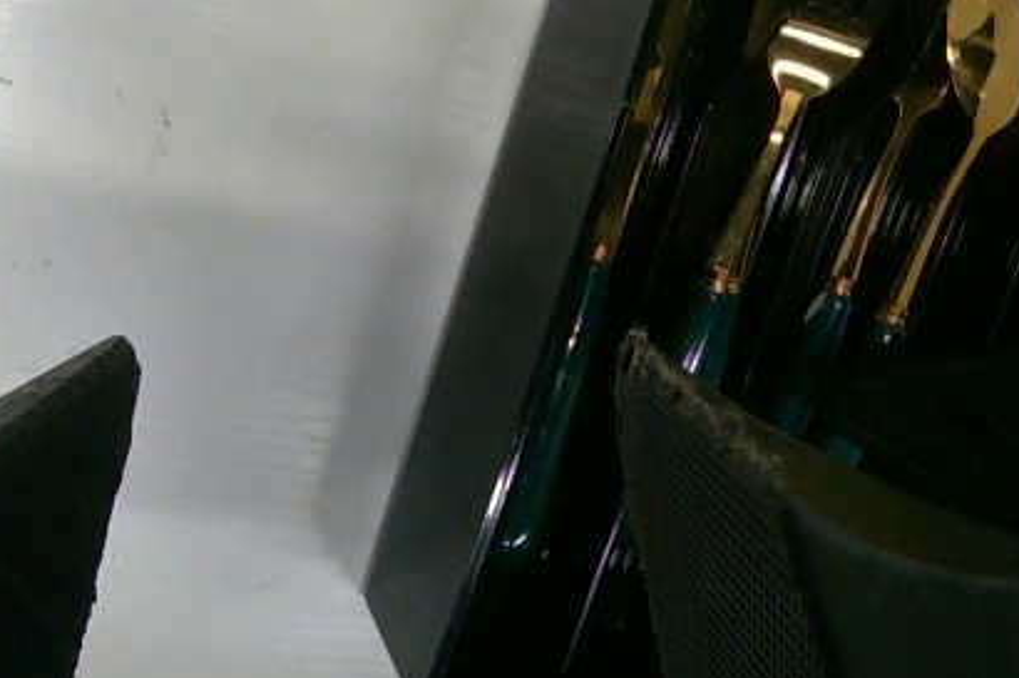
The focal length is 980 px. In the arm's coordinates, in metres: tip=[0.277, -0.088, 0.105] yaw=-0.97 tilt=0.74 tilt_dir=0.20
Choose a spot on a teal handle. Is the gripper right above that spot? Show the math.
Teal handle: at (826, 321)
Where the gripper would land: (255, 236)
Gap right in the image ≈ 0.159 m
Gap up in the image ≈ -0.031 m
Image right, in the arm's axes = (cos(yaw), sin(yaw)) = (cos(-0.97), sin(-0.97)) = (0.565, -0.825)
Image up, in the arm's axes = (-sin(yaw), cos(yaw)) = (0.825, 0.565)
Move = gap right × image right + gap up × image up = 0.159 × (0.565, -0.825) + (-0.031) × (0.825, 0.565) = (0.064, -0.149) m
New position = tip + move = (0.277, -0.088) + (0.064, -0.149) = (0.341, -0.237) m
Length of the move = √(0.064² + (-0.149)²) = 0.162 m
Lined up (within 0.02 m)? 0.162 ≥ 0.02, so no
